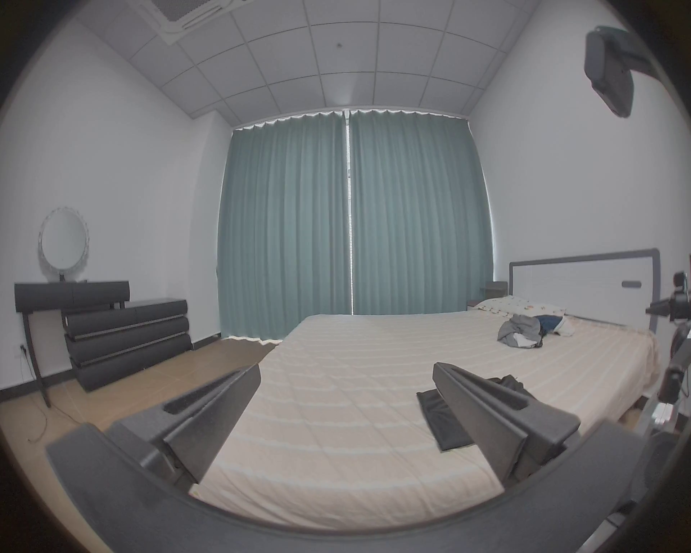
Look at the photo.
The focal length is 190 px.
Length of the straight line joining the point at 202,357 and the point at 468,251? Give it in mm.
about 2996 millimetres

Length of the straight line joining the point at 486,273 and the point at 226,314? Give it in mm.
about 3177 millimetres

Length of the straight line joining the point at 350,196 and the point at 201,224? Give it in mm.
about 1744 millimetres

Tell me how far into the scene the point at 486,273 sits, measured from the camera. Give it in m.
about 1.881 metres

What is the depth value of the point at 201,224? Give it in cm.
about 178.6 centimetres

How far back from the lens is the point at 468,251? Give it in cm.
about 187.6 centimetres

